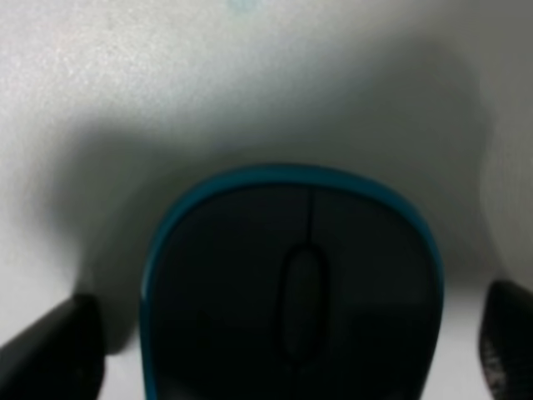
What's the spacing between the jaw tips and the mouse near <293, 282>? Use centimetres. The distance separating the mouse near <293, 282> from the fingertips is 3.7 centimetres.
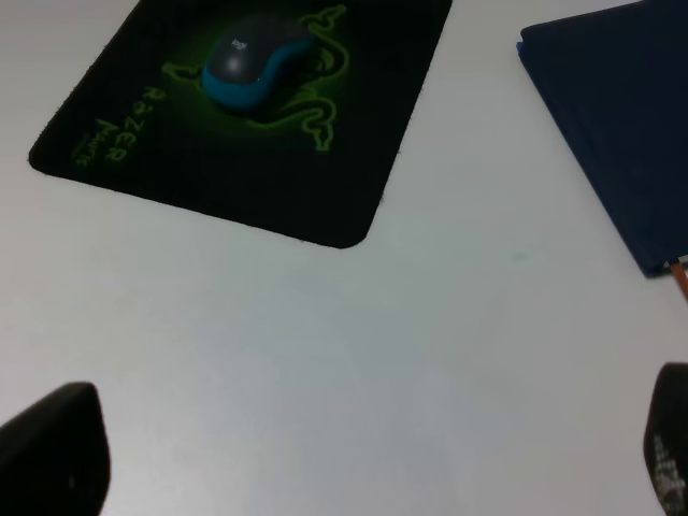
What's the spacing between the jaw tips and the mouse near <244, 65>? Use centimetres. The distance separating the mouse near <244, 65> from the fingertips is 37.2 centimetres.
